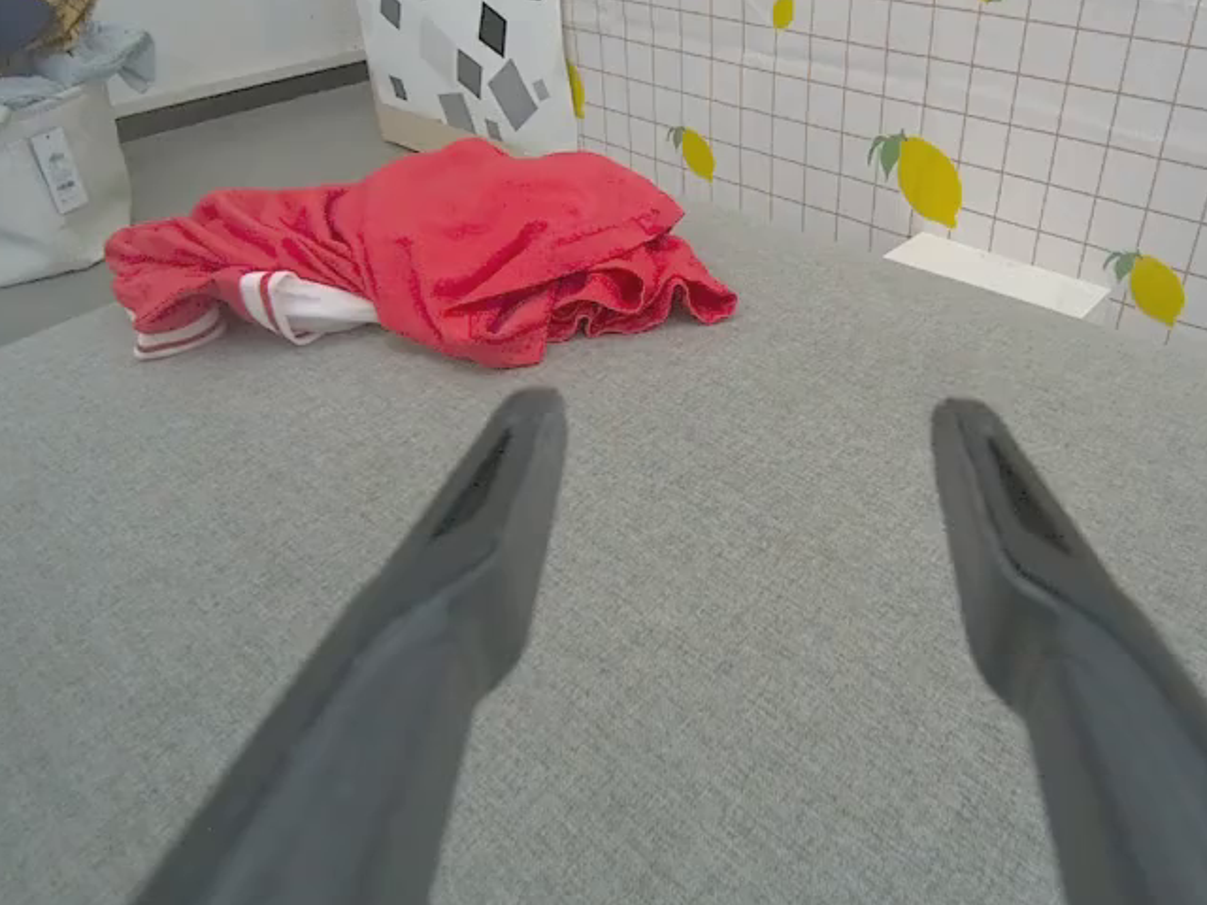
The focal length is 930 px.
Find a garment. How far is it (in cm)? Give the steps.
Position in the image: (508, 255)
Edge pixels: (135, 329), (681, 213)
Size in pixels = √((681 - 135)² + (329 - 213)²) = 558 px
Physical size ≈ 24.7 cm
Depth = focal length × physical size / size in pixels = 930 × 24.7 / 558 = 41.2 cm
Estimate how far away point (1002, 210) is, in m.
0.952
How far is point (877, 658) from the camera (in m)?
0.251
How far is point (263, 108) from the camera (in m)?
1.934
